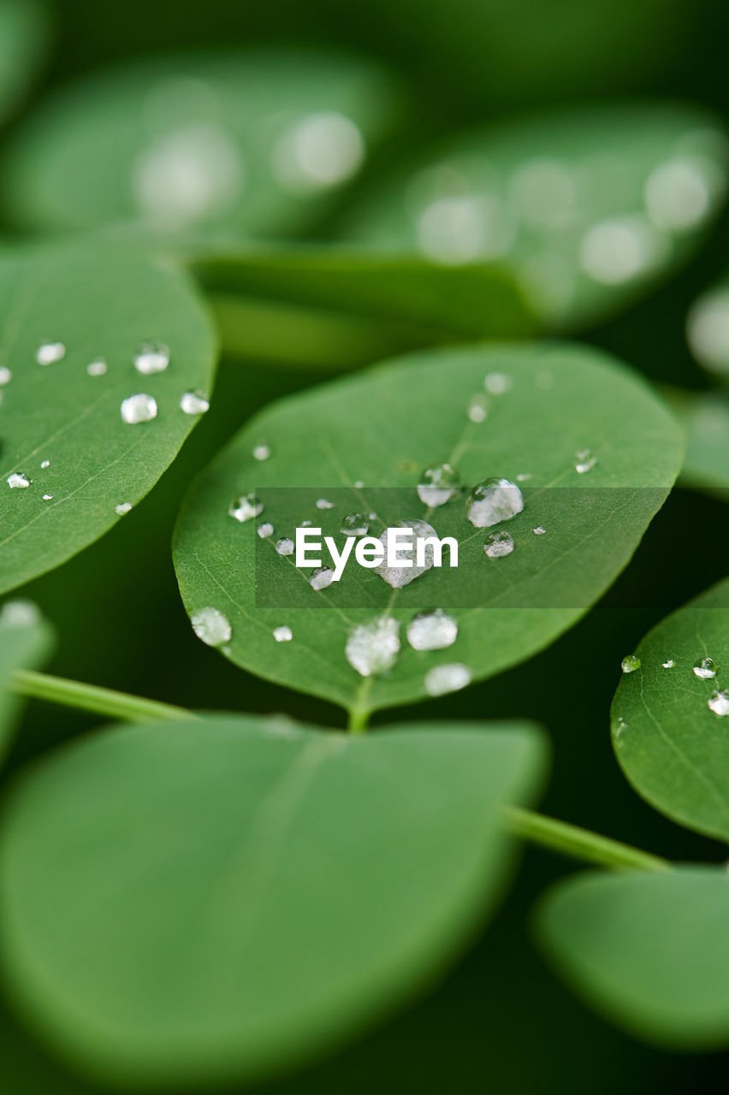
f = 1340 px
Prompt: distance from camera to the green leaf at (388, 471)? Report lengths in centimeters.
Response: 6.8

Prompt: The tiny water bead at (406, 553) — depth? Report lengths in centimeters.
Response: 6.4

